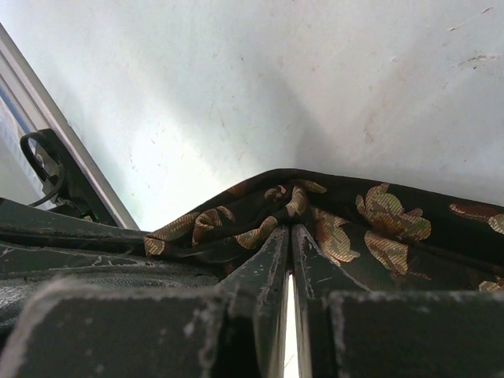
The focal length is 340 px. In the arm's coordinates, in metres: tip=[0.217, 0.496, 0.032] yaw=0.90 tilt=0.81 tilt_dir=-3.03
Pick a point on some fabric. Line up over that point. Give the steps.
Fabric: at (413, 239)
Going straight down, the gripper lands at: (313, 214)
Offset right in the image ≈ 0.050 m
Offset up in the image ≈ 0.006 m (as if seen from straight overhead; perspective puts the point's pixel below the landing spot)
Image right, in the arm's axes = (cos(yaw), sin(yaw)) = (cos(0.90), sin(0.90)) = (0.622, 0.783)
Image up, in the arm's axes = (-sin(yaw), cos(yaw)) = (-0.783, 0.622)
Move = offset right · image right + offset up · image up = 0.050 · (0.622, 0.783) + 0.006 · (-0.783, 0.622) = (0.026, 0.043) m
Target = tip + move = (0.217, 0.496) + (0.026, 0.043) = (0.243, 0.539) m
Length of the move = √(0.026² + 0.043²) = 0.050 m
Lined up before moving (within 0.02 m)? 0.050 ≥ 0.02, so no
